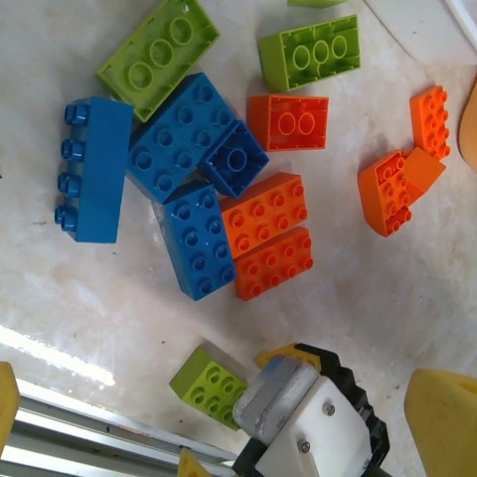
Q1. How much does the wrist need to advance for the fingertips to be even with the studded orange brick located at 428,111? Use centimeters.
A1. 26.8 centimetres

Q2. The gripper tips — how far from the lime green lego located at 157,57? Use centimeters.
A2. 16.3 centimetres

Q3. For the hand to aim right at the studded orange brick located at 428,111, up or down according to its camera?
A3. up

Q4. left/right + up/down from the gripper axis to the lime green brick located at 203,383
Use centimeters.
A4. 0.5 centimetres left, then 12.2 centimetres down

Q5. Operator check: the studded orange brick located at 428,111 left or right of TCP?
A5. right

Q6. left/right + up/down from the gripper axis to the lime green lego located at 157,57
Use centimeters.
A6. 2.8 centimetres left, then 7.0 centimetres up

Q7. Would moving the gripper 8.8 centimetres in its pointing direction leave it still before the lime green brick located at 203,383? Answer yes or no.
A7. yes

